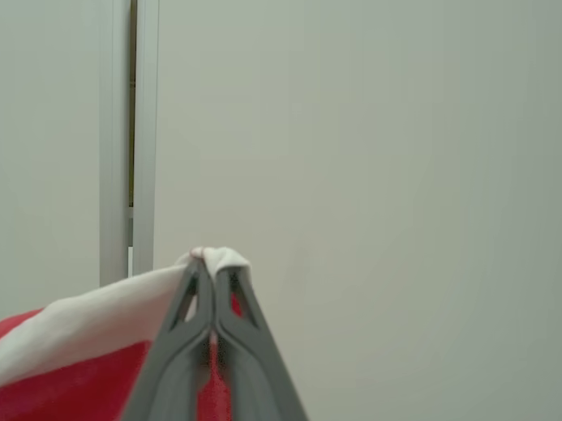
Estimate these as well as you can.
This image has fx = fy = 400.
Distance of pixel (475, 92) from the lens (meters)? 0.512
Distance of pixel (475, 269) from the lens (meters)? 0.506
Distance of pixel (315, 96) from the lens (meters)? 0.516
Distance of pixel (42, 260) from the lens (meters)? 0.529
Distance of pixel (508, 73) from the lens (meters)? 0.512
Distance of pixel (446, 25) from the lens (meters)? 0.514
